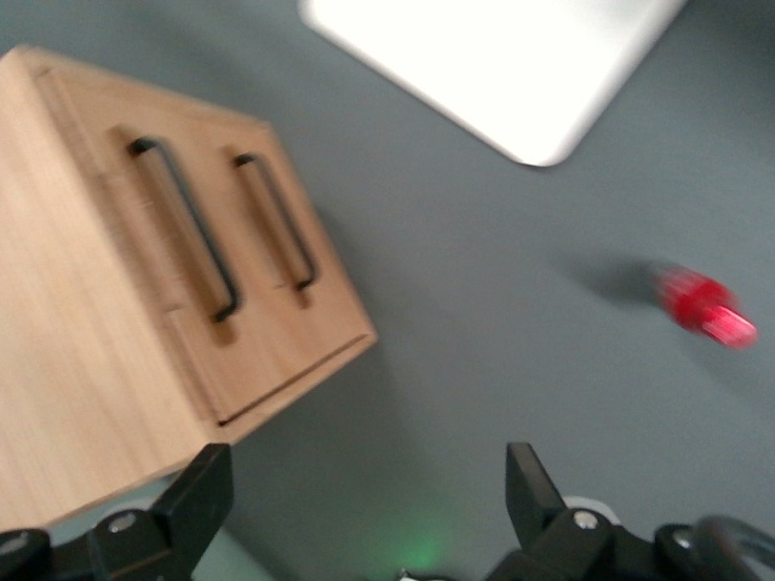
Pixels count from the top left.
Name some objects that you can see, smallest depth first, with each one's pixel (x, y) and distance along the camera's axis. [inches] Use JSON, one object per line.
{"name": "wooden cabinet", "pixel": [172, 283], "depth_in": 13.9}
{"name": "red bottle", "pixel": [696, 301], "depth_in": 17.3}
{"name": "white tray", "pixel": [529, 79], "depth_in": 20.6}

